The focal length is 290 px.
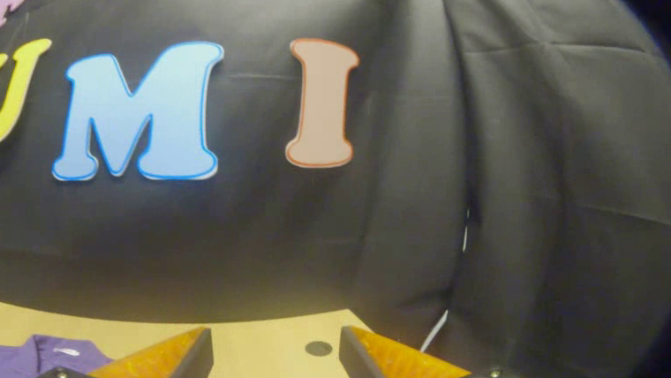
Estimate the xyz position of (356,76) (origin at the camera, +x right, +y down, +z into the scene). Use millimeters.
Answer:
(59, -298, 618)

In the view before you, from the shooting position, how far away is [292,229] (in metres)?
0.593

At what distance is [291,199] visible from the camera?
1.913 ft

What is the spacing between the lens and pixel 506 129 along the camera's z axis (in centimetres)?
54.2

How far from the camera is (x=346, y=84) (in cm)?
60.5

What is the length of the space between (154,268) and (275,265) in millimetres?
262

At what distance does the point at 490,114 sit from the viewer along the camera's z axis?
571 millimetres

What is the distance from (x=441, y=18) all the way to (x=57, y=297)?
1256mm

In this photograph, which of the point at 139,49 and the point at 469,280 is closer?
the point at 139,49

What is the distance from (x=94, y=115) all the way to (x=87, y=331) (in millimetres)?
505

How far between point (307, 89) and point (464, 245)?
21.82 inches

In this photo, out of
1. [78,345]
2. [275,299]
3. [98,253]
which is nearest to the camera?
[78,345]

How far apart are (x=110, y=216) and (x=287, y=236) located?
37.1 centimetres

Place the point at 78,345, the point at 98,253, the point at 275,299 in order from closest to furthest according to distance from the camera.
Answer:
1. the point at 78,345
2. the point at 98,253
3. the point at 275,299

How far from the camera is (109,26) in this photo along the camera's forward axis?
36.9 cm

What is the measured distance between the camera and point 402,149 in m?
0.645

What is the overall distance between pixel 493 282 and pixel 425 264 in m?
0.183

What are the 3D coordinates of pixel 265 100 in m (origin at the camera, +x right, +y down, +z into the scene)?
(-0.134, -0.204, 0.529)

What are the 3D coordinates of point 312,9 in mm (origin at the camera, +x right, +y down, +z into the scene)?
(-27, -484, 546)

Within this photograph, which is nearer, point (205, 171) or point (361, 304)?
point (205, 171)

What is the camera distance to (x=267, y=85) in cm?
52.7

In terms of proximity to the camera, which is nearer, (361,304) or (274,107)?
(274,107)

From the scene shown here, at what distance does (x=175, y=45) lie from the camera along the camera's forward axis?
1.411 ft
